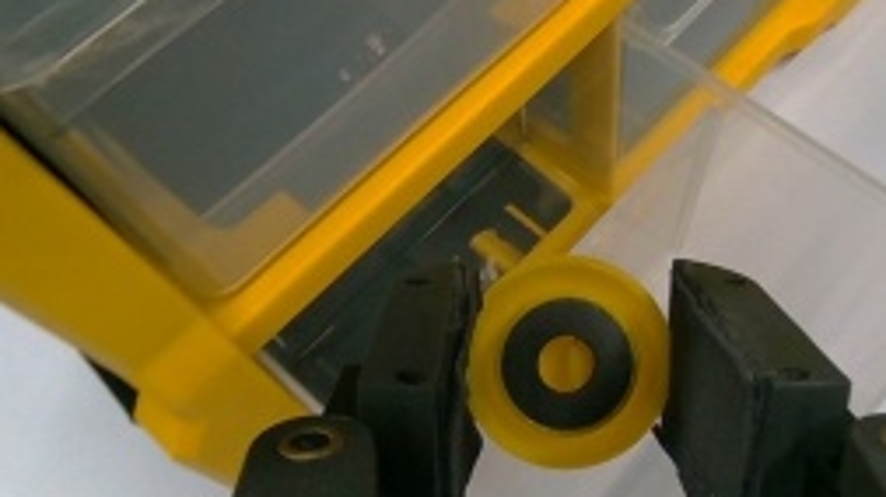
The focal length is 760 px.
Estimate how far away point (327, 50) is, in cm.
12.9
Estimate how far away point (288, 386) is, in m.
0.159
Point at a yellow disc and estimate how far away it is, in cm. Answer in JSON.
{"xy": [565, 369], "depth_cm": 9.4}
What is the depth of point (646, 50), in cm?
18.9
